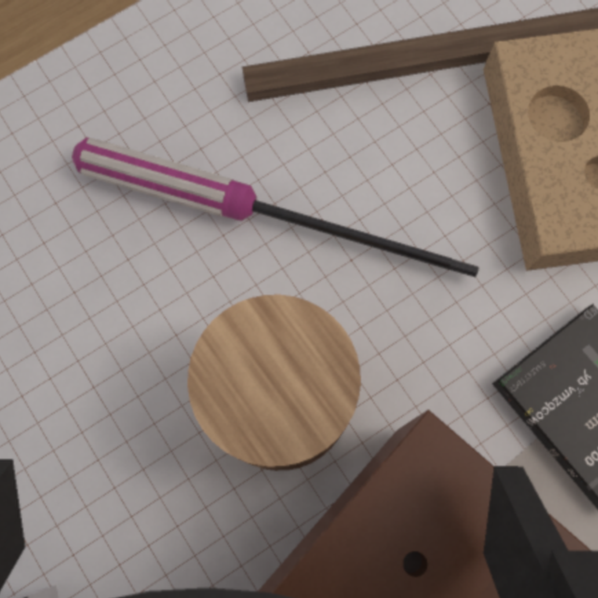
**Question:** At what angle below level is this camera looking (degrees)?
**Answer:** 75

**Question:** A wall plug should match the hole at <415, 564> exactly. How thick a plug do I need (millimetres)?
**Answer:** 6

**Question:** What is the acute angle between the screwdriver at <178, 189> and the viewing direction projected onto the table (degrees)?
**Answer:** 71

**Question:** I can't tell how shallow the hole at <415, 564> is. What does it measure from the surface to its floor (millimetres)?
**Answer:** 9

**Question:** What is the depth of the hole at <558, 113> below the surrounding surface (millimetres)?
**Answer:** 7

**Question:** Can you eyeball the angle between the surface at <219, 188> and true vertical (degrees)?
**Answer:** 84

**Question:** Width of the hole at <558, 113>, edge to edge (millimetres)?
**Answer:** 22

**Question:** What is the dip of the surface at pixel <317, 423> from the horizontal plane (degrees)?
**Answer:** 0

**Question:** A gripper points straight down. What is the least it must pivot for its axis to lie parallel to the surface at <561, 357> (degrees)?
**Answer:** 90

